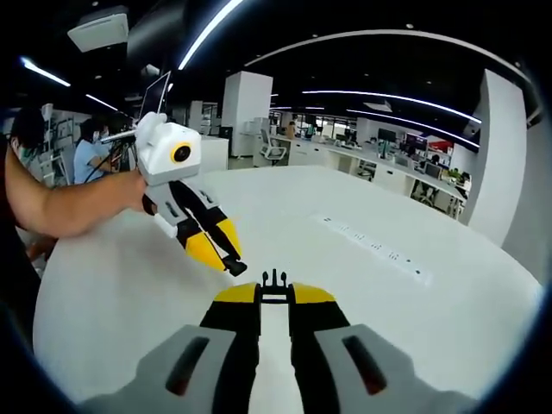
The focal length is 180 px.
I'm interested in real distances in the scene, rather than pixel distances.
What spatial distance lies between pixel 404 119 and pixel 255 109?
174.63 inches

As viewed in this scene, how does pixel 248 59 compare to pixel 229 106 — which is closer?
pixel 248 59

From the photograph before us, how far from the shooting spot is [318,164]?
2.619m

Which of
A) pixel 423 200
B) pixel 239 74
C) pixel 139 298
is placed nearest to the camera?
pixel 139 298

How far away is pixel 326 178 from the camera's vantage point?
763 millimetres

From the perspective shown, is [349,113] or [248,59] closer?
[248,59]

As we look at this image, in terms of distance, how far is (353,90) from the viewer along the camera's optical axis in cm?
384.9

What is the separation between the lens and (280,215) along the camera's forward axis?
40.5 cm

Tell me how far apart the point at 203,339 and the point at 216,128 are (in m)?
6.028

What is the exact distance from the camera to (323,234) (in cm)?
34.6

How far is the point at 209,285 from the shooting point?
206 mm

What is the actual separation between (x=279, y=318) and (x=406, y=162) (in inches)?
149.97

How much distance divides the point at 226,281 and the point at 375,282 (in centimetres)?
21.6

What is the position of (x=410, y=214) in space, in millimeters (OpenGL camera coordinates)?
(455, -30, -487)

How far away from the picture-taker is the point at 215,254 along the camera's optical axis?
0.185m

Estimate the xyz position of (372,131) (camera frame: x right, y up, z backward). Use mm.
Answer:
(2736, 2082, -4286)

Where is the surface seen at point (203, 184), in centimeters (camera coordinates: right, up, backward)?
(-10.0, 3.0, -24.1)

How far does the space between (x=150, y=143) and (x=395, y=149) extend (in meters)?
5.312

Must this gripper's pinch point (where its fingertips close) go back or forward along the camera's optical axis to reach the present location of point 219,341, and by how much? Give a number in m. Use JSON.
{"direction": "back", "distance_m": 0.074}

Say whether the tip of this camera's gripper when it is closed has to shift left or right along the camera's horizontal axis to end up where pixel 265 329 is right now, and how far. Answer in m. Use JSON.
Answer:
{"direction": "left", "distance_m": 0.022}

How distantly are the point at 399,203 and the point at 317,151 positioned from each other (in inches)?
86.59

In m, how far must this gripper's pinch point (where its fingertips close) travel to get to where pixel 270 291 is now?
0.018

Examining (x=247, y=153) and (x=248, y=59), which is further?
(x=247, y=153)

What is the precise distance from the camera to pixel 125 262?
20.1 centimetres

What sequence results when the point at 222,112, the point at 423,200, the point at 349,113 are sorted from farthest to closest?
the point at 222,112 → the point at 349,113 → the point at 423,200

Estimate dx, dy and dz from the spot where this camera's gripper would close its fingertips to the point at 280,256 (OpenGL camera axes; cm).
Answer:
(-0.2, -2.4, -14.7)

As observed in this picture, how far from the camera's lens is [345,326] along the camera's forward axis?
0.206ft
